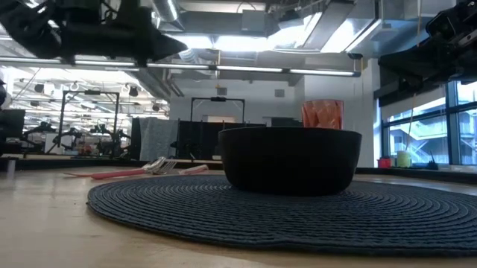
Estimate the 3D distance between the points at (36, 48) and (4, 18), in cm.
5.5
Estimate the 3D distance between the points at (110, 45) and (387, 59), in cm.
46.5
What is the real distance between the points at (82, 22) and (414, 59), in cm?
54.2
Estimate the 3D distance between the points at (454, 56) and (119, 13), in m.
0.541
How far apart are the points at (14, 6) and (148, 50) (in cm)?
21.2
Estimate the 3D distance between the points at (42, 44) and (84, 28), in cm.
6.8
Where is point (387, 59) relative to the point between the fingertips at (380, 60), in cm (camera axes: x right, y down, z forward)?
0.6, 0.0, -0.9
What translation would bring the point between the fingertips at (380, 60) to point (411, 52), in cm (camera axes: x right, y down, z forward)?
3.6, -0.7, -2.0
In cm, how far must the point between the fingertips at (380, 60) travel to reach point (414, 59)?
4.5
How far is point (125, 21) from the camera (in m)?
0.431
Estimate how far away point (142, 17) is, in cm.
38.3
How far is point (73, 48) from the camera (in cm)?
41.4
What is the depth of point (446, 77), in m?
0.376
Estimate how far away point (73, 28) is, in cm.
40.4
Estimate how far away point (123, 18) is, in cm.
43.0
